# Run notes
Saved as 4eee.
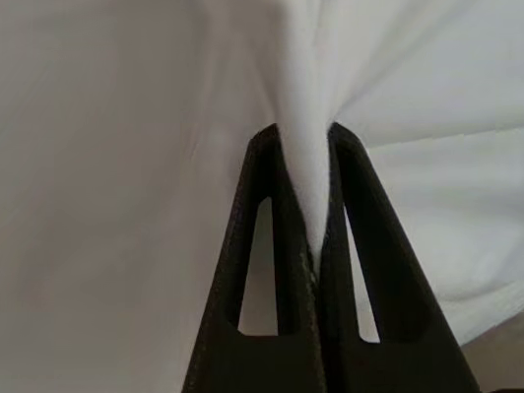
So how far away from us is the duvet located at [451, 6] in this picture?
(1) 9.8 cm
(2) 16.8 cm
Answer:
2
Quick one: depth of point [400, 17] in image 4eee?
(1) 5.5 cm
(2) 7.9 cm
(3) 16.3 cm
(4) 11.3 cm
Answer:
3
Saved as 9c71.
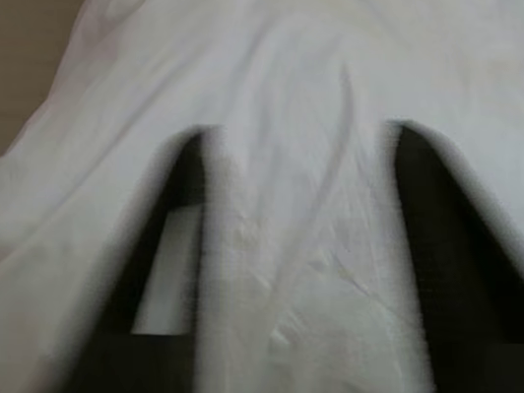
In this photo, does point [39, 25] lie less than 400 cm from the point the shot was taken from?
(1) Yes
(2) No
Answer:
1
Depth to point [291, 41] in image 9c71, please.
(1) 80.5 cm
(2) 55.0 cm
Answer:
2
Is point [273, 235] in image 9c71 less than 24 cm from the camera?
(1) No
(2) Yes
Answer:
1
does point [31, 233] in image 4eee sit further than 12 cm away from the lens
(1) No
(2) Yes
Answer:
2
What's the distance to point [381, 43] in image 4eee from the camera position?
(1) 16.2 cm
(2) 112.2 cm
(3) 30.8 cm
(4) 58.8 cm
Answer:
1
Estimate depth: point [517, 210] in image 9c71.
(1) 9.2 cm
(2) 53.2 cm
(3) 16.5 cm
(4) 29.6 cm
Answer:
2
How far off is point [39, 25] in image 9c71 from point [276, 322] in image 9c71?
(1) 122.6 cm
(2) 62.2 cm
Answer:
1
